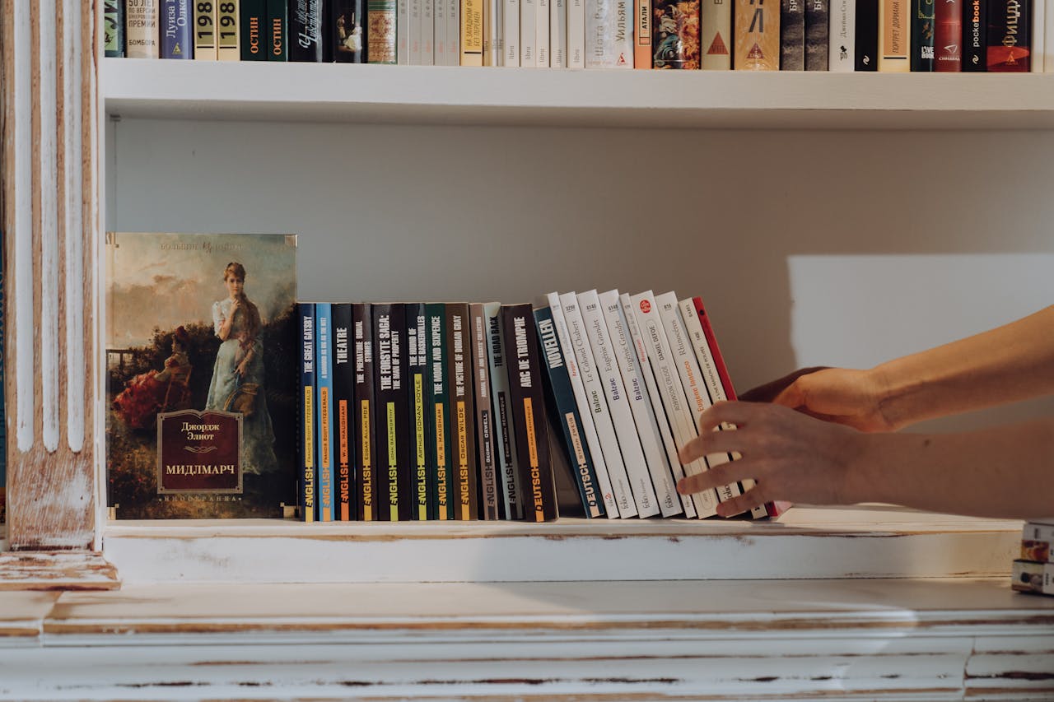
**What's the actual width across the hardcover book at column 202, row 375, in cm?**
14.3 centimeters.

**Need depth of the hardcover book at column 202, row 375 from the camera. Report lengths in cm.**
107.0 centimeters.

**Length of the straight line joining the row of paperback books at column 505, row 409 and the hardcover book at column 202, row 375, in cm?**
22.8 centimeters.

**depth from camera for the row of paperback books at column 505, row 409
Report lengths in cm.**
108.5 centimeters.

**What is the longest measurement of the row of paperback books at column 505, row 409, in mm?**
325 millimeters.

